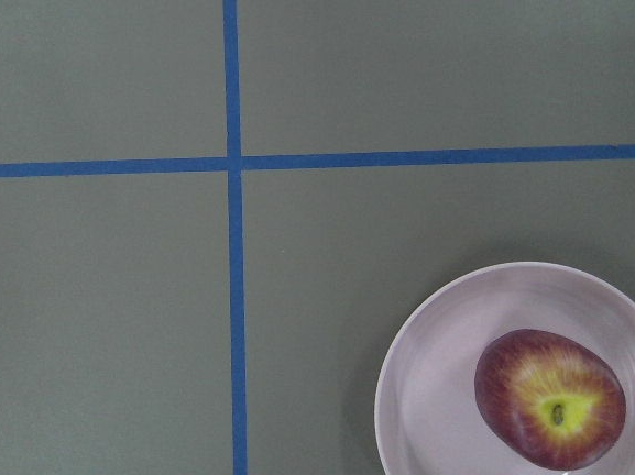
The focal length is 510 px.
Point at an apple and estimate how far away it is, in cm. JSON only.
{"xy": [549, 397], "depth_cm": 28.6}
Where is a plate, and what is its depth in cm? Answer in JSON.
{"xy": [431, 430], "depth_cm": 35.5}
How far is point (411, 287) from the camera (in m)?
0.364
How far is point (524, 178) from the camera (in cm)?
36.2
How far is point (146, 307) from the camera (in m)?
0.371
